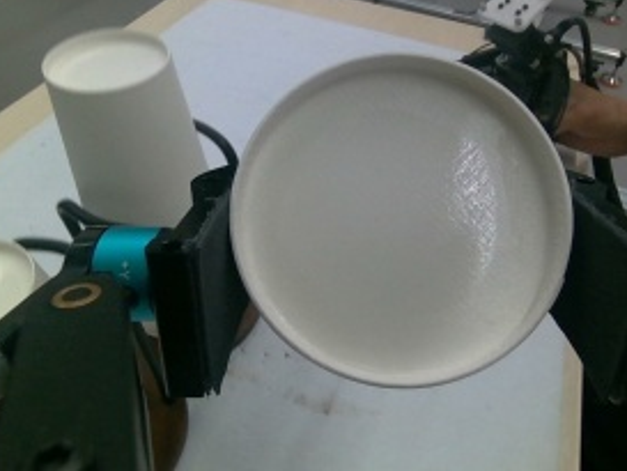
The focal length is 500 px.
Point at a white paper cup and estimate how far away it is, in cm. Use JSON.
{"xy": [132, 145], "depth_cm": 22.4}
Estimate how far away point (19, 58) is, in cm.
165.3
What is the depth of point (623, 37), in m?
1.997
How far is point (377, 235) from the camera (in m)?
0.089
